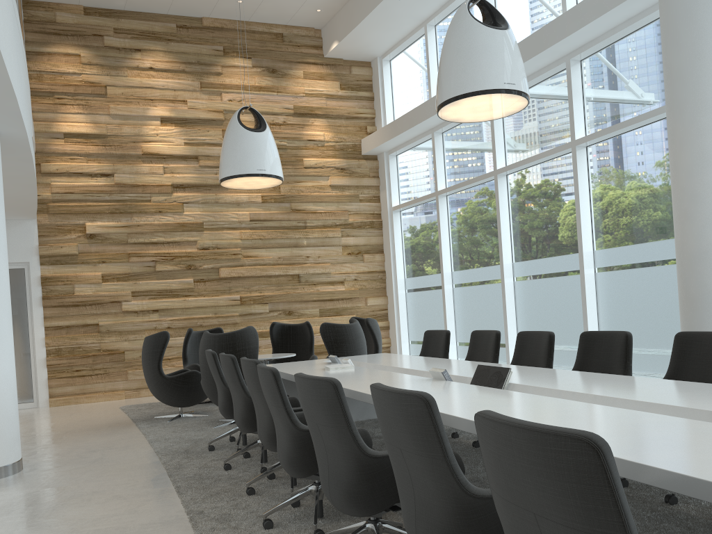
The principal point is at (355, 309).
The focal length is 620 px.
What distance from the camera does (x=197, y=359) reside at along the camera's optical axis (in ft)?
30.7

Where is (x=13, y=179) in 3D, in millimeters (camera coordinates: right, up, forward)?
(-4106, 1567, 7394)

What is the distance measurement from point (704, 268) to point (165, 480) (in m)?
4.92

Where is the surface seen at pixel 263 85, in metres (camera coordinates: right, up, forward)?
(-1.72, 4.17, 11.45)

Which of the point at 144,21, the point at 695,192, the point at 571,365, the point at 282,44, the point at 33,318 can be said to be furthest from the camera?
the point at 282,44

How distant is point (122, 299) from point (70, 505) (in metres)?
6.60

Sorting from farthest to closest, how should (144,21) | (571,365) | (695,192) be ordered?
1. (144,21)
2. (571,365)
3. (695,192)

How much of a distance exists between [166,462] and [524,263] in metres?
5.79

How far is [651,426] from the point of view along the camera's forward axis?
7.73 ft

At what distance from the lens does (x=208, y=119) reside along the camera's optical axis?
1111 cm

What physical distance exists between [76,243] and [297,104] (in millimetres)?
4710

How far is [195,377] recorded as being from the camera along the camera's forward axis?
7.71 m

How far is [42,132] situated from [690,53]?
30.9 ft

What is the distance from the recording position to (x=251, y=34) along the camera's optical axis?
450 inches

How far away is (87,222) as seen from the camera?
34.1ft

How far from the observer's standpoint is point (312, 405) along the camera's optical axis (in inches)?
112

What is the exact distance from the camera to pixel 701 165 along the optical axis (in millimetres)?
5393

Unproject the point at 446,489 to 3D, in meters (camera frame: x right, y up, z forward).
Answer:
(0.31, -0.61, 2.08)

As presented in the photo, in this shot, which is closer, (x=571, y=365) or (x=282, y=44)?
(x=571, y=365)

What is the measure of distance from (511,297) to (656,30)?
392 cm

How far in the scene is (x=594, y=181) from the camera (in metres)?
7.72

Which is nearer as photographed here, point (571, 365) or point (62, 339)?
point (571, 365)

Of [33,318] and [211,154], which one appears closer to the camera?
[33,318]
